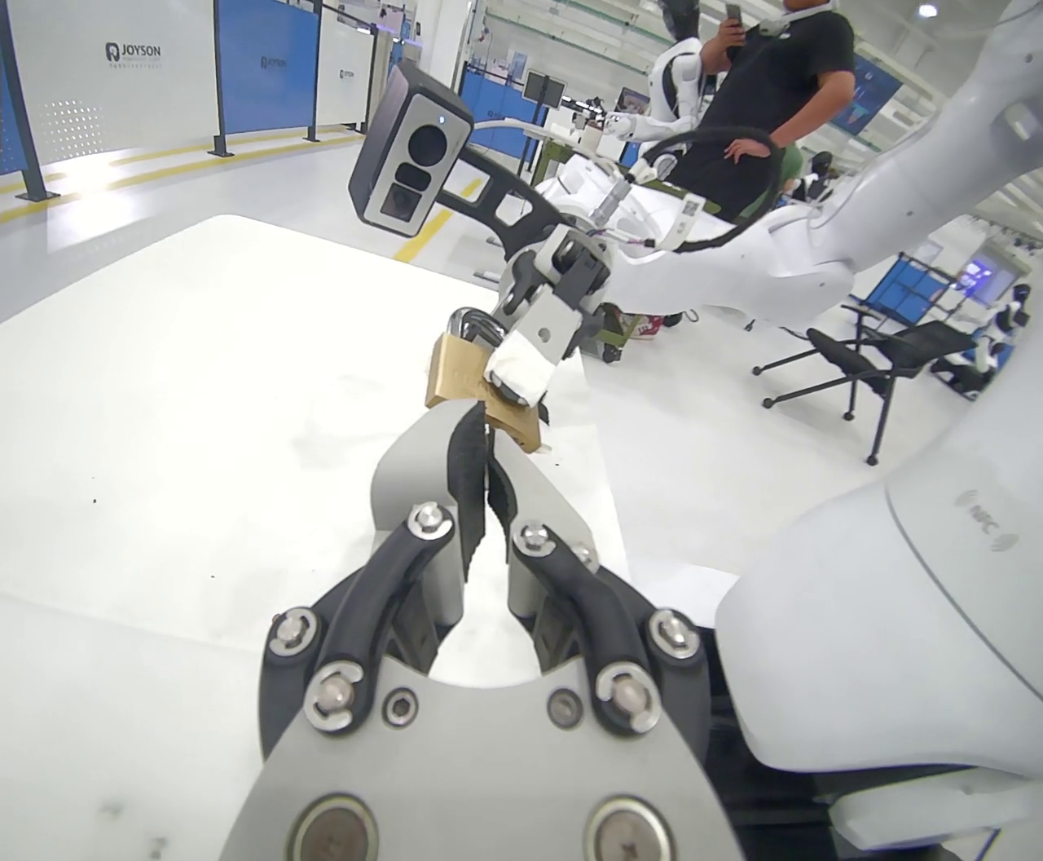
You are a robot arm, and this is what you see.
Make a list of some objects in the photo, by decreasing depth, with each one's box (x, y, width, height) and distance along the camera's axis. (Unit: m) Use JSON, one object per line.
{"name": "blue partition panel", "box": [461, 70, 87, 88], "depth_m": 4.615}
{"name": "blue partition panel", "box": [865, 258, 83, 67], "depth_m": 3.987}
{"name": "black monitor", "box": [522, 72, 44, 36], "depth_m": 3.748}
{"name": "white partition panel", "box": [316, 7, 57, 119], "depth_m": 3.412}
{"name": "blue partition panel", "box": [218, 0, 101, 134], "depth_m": 2.593}
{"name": "white humanoid robot", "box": [604, 0, 99, 178], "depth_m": 1.809}

